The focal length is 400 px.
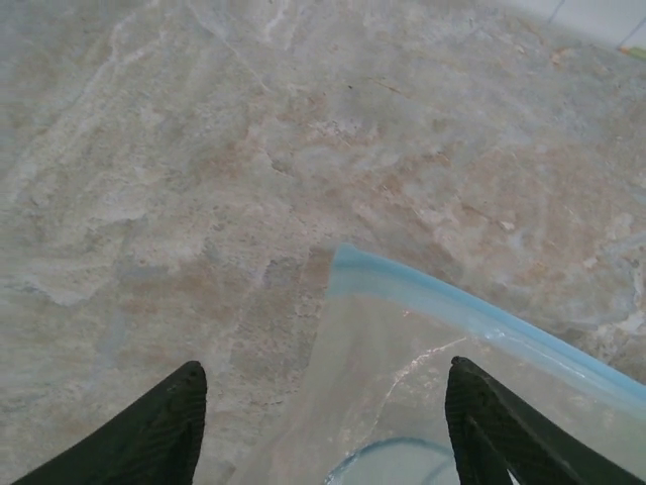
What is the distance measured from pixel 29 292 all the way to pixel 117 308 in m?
0.040

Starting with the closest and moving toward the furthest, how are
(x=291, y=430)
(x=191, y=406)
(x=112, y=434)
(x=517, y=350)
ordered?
(x=112, y=434)
(x=191, y=406)
(x=291, y=430)
(x=517, y=350)

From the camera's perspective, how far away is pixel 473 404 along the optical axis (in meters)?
0.082

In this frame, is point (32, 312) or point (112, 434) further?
point (32, 312)

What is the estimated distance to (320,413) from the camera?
0.177m

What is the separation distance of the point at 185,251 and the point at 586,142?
280mm

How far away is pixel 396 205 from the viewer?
23.1 centimetres

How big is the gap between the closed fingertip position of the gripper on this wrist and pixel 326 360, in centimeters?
9.5

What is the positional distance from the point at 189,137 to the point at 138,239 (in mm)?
68

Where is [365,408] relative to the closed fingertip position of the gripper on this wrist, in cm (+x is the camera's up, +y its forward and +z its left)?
(-4.2, 8.5, -1.9)

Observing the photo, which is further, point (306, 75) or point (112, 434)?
point (306, 75)

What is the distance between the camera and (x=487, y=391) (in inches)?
2.98

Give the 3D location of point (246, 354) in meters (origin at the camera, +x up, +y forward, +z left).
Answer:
(-0.051, 0.183, 0.035)

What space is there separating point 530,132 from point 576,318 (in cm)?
13.1

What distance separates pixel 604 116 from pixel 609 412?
0.216 meters

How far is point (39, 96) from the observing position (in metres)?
0.224

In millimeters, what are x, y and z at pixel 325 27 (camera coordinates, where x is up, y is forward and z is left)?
(158, 287, -3)

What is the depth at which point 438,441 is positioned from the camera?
0.179m

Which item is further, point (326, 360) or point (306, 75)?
point (306, 75)

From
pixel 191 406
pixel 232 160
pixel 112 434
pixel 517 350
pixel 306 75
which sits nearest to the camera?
pixel 112 434

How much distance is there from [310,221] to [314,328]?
0.059 meters

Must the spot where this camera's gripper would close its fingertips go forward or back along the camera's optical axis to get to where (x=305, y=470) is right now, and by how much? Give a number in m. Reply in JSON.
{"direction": "forward", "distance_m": 0.071}

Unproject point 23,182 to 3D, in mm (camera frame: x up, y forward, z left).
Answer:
(32, 201, 153)

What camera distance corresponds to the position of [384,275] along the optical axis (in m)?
0.211

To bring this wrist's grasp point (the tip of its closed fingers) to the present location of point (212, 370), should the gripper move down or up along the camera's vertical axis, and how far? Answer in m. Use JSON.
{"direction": "down", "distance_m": 0.024}

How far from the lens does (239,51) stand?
26.3cm

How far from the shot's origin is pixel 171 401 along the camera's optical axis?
7.8 centimetres
